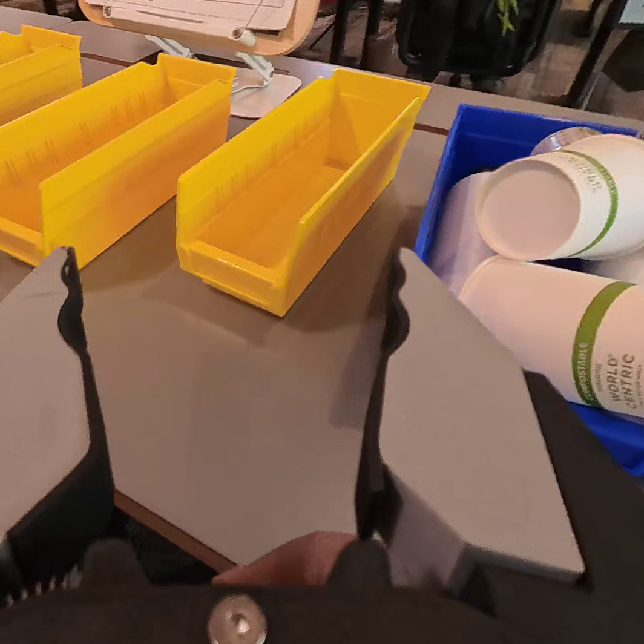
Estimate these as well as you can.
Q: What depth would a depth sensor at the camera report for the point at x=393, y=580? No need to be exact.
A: 8 cm
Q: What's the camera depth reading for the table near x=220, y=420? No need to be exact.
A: 33 cm
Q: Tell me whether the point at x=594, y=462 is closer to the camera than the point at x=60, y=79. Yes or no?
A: yes
